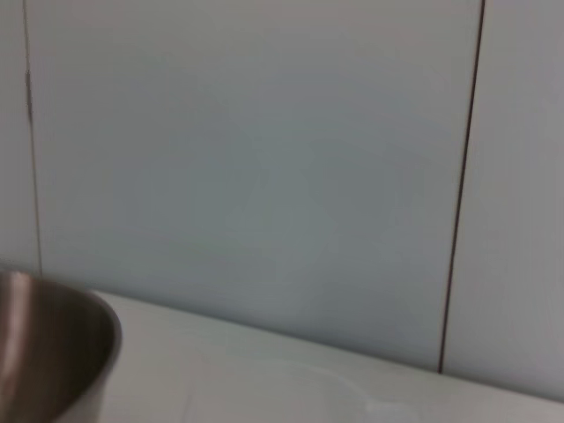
Please report the distance between the lens and the spot at pixel (239, 185). [centimetres]
=> I'd say 43.1 cm.
Of the spot at pixel (204, 53) and the spot at pixel (455, 107), which lies nearer to the camera?
=> The spot at pixel (455, 107), by the look of it.
Depth to the spot at pixel (295, 307), please. [centimetres]
=> Estimated at 43.6 cm.
